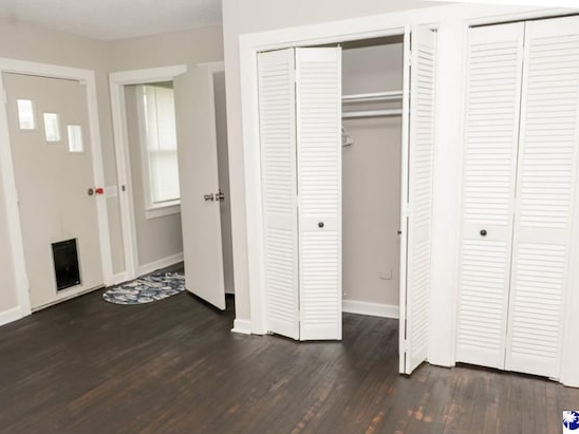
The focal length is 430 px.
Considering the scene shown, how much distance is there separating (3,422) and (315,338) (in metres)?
1.94

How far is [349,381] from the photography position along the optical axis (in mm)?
2659

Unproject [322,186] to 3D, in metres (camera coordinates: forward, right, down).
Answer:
(3.05, 0.23, -0.21)

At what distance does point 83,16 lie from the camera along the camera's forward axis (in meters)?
3.59

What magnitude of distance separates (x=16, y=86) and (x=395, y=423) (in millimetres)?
3897

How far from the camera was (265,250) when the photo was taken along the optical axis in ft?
10.8

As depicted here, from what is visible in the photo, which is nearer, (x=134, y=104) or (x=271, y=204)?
(x=271, y=204)

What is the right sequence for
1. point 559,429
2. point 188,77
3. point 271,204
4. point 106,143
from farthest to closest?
point 106,143, point 188,77, point 271,204, point 559,429

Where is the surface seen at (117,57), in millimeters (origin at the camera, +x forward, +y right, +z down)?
(4506, -1774, -1648)

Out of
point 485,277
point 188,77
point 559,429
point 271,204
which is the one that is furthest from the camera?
point 188,77

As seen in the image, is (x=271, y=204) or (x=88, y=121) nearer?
(x=271, y=204)

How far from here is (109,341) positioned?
3.34m

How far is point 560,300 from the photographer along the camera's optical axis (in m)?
2.50

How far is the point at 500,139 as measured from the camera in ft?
8.26

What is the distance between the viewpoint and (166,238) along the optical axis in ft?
17.7

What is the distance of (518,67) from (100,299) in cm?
399

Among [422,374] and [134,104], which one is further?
[134,104]

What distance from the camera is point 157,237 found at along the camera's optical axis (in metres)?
5.26

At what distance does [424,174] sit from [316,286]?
43.7 inches

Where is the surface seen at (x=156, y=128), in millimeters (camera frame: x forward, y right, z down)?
(5270, -1603, -1073)

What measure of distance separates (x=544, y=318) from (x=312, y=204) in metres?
1.60

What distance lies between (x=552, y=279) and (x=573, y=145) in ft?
2.52

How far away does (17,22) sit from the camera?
12.1 feet
